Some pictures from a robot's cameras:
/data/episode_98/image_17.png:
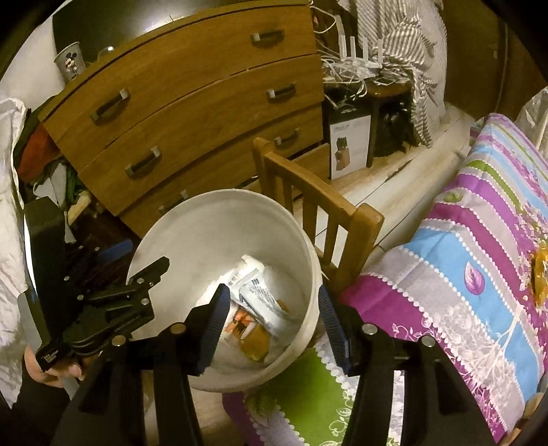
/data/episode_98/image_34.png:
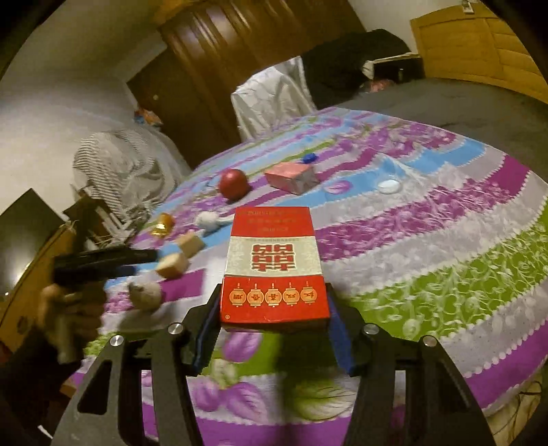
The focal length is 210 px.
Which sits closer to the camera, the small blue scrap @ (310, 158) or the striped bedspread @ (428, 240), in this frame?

The striped bedspread

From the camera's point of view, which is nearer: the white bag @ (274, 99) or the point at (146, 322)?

The point at (146, 322)

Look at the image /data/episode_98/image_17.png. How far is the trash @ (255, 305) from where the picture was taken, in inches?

About 11.7 inches

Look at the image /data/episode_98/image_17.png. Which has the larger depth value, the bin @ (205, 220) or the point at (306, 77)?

The point at (306, 77)

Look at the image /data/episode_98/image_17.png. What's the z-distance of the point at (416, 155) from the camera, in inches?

About 37.3 inches

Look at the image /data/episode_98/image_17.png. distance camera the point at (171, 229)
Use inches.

About 11.0 inches

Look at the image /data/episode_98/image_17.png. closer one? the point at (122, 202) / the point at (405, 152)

The point at (122, 202)

